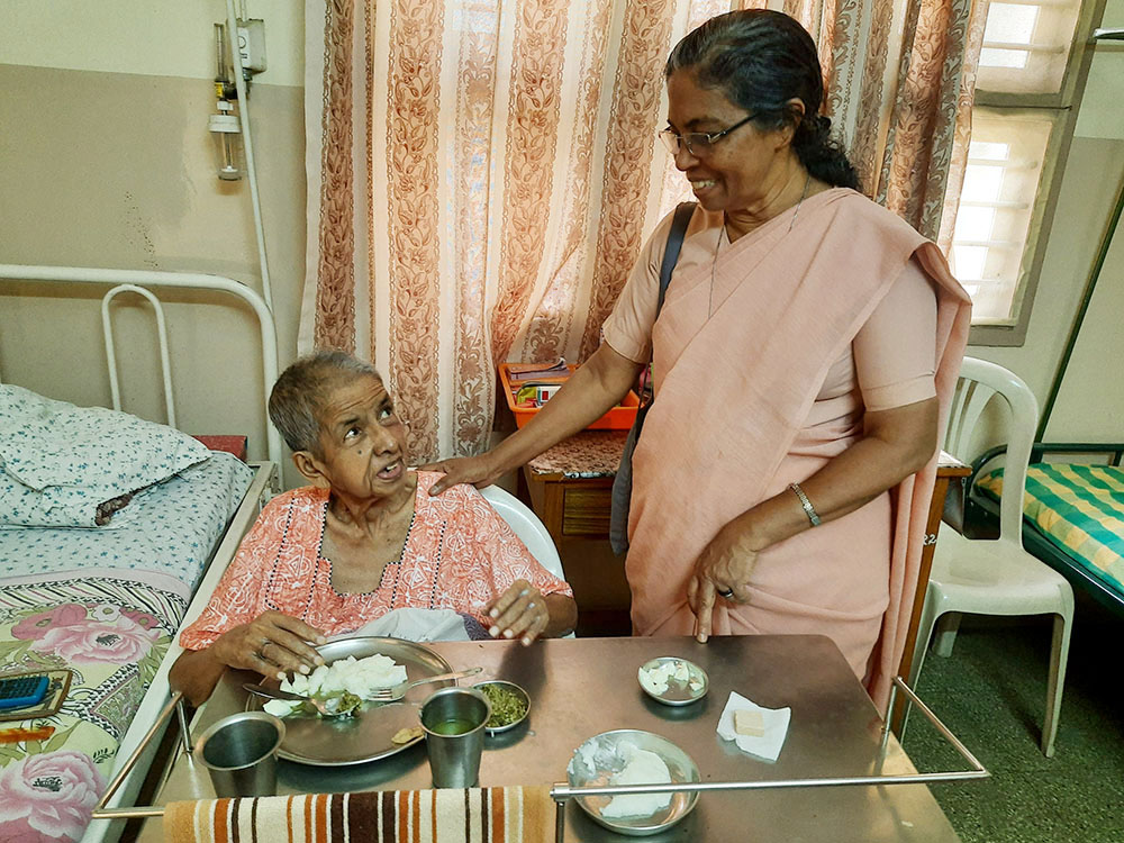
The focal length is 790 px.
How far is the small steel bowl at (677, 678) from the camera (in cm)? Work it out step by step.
Endpoints: (638, 681), (708, 681)
True size ≈ 9.9 cm
Size in the image = 708 − 638 = 70 px
Distance from the camera = focal length × true size ÷ size in the image = 790 × 9.9 ÷ 70 = 111.7 cm
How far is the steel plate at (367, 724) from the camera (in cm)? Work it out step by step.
Endpoints: (280, 758), (450, 667)
True size ≈ 25.1 cm
Size in the image = √((450 − 280)² + (758 − 667)²) = 193 px
Distance from the camera = focal length × true size ÷ size in the image = 790 × 25.1 ÷ 193 = 102.7 cm
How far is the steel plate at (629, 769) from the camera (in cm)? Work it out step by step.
Endpoints: (567, 780), (700, 780)
True size ≈ 15.9 cm
Size in the image = 700 − 567 = 133 px
Distance from the camera = focal length × true size ÷ size in the image = 790 × 15.9 ÷ 133 = 94.4 cm
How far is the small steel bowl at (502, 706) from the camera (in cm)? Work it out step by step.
Endpoints: (489, 680), (505, 732)
True size ≈ 7.5 cm
Size in the image = √((505 − 489)² + (732 − 680)²) = 54 px
Distance from the camera = focal length × true size ÷ size in the image = 790 × 7.5 ÷ 54 = 109.7 cm
